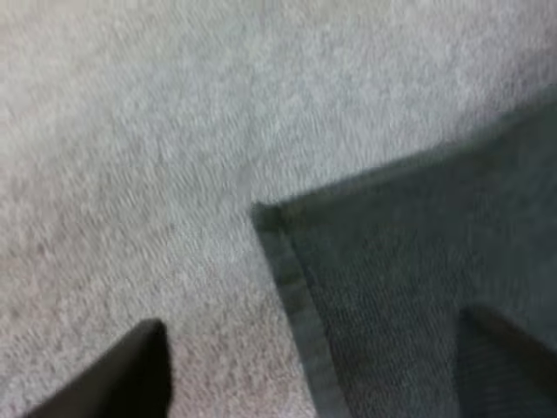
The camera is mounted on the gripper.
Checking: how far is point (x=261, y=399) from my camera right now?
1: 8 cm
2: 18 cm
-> 2: 18 cm
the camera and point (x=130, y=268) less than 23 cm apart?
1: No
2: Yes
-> 2: Yes
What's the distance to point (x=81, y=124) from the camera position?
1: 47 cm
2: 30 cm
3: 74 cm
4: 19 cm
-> 4: 19 cm
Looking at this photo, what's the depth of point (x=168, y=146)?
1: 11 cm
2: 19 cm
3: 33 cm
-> 2: 19 cm
